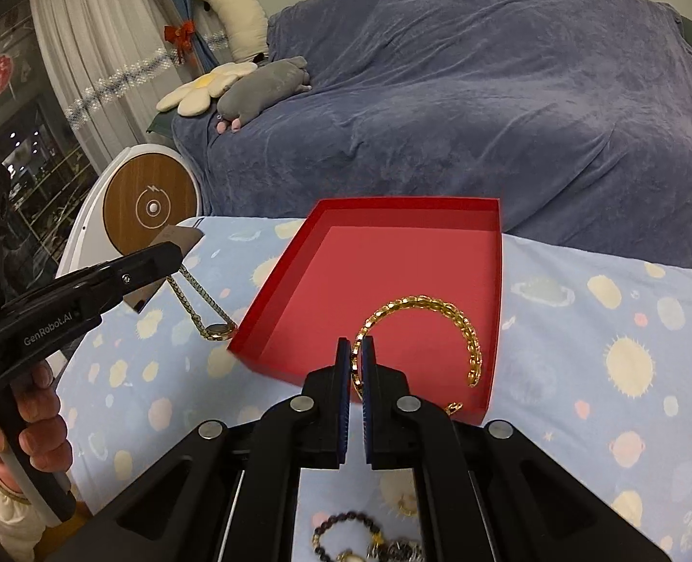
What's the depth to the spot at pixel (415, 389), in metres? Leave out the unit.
0.246
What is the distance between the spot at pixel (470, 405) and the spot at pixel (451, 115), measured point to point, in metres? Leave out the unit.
0.676
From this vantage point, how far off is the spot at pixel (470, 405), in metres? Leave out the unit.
0.217
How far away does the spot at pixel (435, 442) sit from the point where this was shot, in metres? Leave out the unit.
0.063
